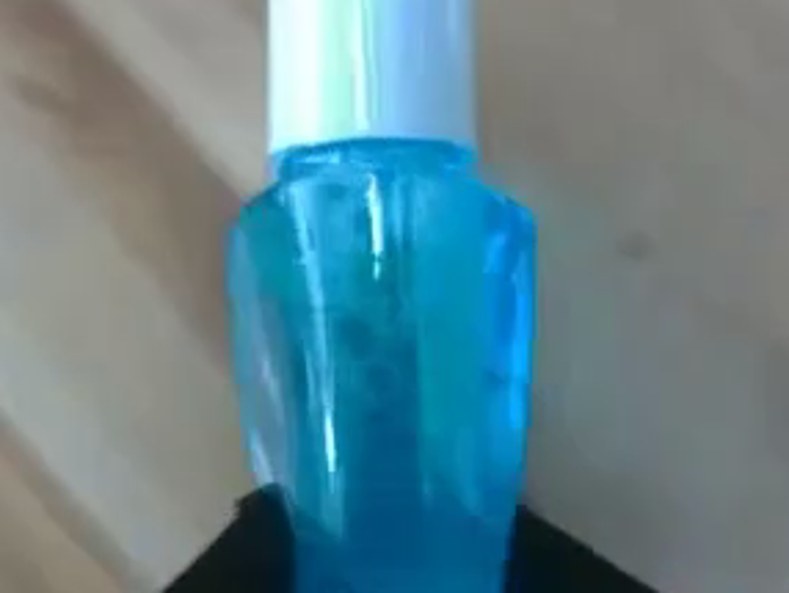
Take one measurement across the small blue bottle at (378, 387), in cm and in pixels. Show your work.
Real size ≈ 3.2 cm
Opposite edges: (238, 387), (531, 387)
Size in the image = 531 - 238 = 293 px
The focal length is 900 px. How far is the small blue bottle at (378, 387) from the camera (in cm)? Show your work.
Distance from the camera = focal length × real size / size in the image = 900 × 3.2 / 293 = 9.8 cm
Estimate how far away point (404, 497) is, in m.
0.094
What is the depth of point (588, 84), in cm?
10.0
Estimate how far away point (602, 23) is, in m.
0.100
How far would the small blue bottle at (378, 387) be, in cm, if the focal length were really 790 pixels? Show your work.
Distance from the camera = focal length × real size / size in the image = 790 × 3.2 / 293 = 8.6 cm
